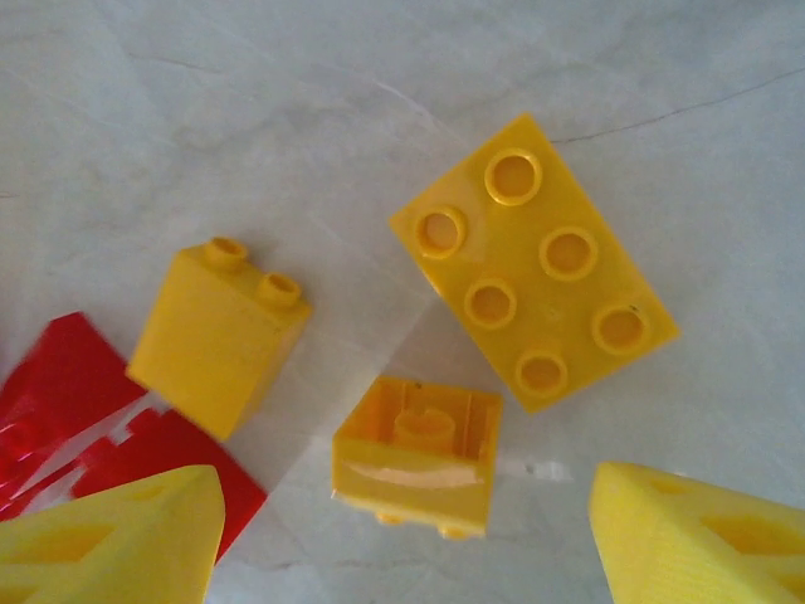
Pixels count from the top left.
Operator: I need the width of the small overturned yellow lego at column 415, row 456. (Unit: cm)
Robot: 3.2 cm
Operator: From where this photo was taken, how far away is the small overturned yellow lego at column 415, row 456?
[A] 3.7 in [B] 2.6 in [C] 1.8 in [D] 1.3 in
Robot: A
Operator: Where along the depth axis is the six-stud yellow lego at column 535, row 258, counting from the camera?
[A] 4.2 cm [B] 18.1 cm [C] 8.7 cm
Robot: C
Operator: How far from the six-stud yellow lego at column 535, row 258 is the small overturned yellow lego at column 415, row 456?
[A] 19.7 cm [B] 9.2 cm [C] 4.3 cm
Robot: C
